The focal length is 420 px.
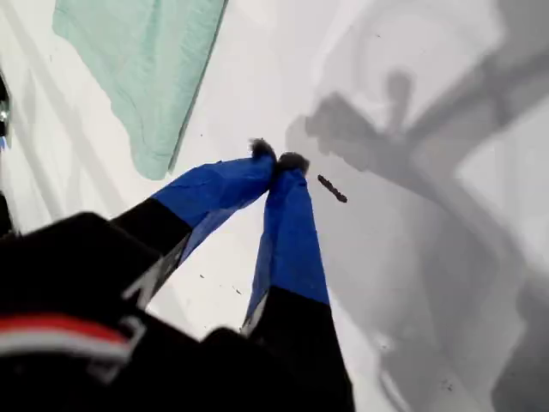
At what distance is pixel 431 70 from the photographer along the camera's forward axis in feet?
0.38

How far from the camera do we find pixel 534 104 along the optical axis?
100 millimetres

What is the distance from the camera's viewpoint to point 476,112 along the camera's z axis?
4.36 inches

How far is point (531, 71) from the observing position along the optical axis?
99 millimetres

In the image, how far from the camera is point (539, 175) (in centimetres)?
10.4

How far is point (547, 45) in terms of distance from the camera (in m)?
0.10

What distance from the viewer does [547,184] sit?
10.3cm

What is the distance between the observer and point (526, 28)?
9.8 cm

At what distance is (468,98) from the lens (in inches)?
4.37
